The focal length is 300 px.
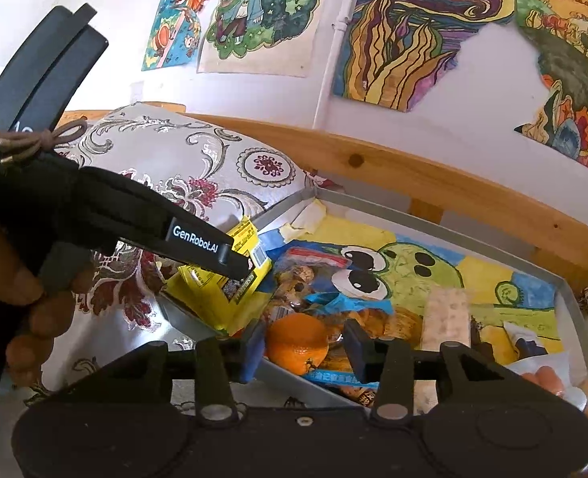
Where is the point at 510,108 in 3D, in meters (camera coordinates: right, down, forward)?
(0.308, -0.194, 0.318)

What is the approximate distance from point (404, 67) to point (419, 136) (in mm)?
111

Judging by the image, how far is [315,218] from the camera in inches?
14.16

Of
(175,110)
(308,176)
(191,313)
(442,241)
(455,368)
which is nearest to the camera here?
(455,368)

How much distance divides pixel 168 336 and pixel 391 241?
0.845 ft

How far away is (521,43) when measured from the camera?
0.275 meters

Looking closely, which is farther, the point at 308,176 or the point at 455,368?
the point at 308,176

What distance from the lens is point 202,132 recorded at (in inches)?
13.24

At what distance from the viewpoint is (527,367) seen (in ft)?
0.462

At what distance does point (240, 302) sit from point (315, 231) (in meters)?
0.147

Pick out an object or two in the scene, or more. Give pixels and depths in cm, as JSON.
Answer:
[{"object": "orange", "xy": [298, 342], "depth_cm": 13.1}]

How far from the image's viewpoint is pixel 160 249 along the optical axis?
101 millimetres

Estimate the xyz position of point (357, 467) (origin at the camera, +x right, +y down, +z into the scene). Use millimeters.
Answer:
(10, 38, 39)

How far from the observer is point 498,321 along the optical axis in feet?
0.766

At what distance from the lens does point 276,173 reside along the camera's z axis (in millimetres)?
347

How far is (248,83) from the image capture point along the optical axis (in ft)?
1.646

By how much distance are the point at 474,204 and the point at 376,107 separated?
0.207 metres

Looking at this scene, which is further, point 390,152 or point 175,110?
point 175,110
